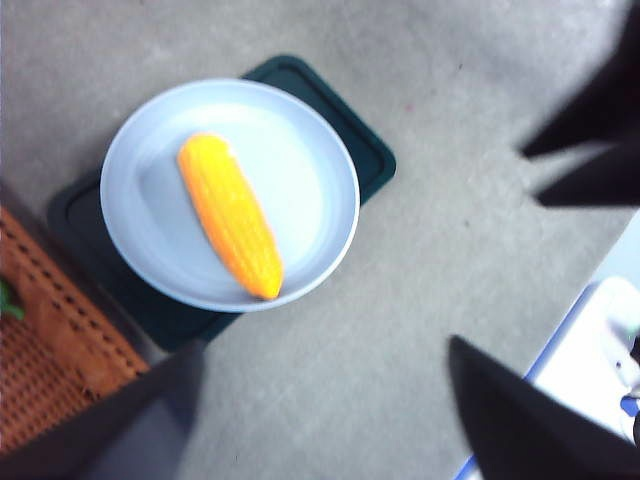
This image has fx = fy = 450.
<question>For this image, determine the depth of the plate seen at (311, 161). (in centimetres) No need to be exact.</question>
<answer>Estimated at 41 centimetres.</answer>
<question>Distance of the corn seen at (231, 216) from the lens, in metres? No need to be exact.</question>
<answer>Looks like 0.35 metres.</answer>
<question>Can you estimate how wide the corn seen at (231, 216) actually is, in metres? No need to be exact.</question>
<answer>0.05 metres wide.</answer>
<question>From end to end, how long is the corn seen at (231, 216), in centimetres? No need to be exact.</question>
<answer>I'd guess 15 centimetres.</answer>
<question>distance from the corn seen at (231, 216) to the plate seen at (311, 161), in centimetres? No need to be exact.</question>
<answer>It's about 10 centimetres.</answer>
